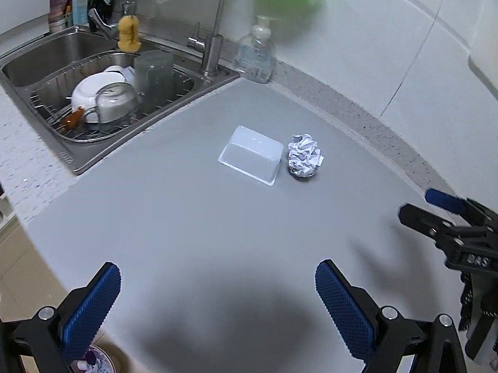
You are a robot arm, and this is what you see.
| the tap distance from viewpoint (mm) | 398 |
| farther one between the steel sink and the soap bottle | steel sink |
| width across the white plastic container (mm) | 69 |
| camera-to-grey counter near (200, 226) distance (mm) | 248 |
